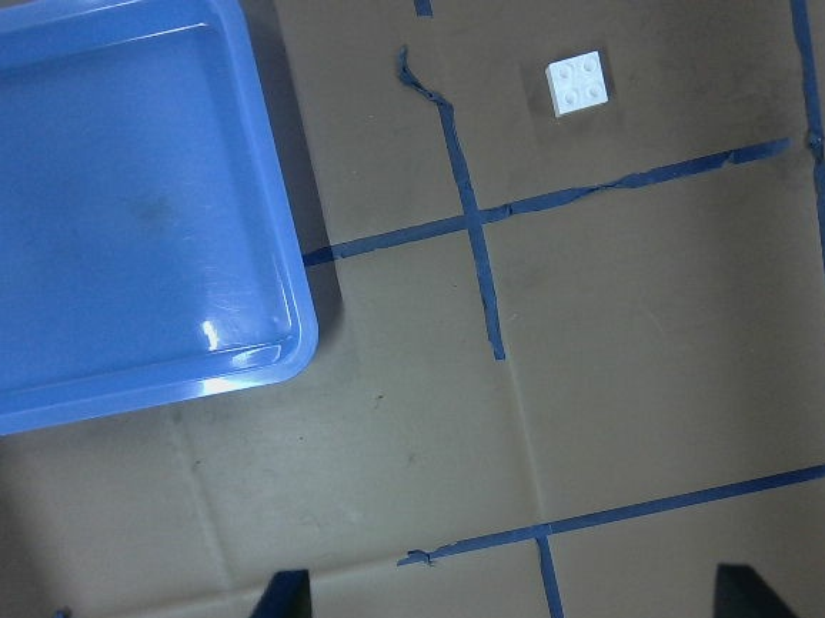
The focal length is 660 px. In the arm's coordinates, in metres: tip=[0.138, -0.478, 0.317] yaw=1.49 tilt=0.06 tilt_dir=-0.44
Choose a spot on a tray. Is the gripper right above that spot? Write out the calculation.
Tray: at (136, 214)
Where the gripper would land: (486, 357)
Error right in the picture: about -0.242 m
Error up in the picture: about 0.106 m
Picture right, in the arm's axes = (cos(yaw), sin(yaw)) = (cos(1.49), sin(1.49)) = (0.081, 0.997)
Picture up, in the arm's axes = (-sin(yaw), cos(yaw)) = (-0.997, 0.081)
Move = error right * picture right + error up * picture up = -0.242 * (0.081, 0.997) + 0.106 * (-0.997, 0.081) = (-0.125, -0.233) m
New position = tip + move = (0.138, -0.478) + (-0.125, -0.233) = (0.013, -0.711) m
Length of the move = sqrt((-0.125)^2 + (-0.233)^2) = 0.264 m
Lined up (within 0.02 m)? 0.264 >= 0.02, so no
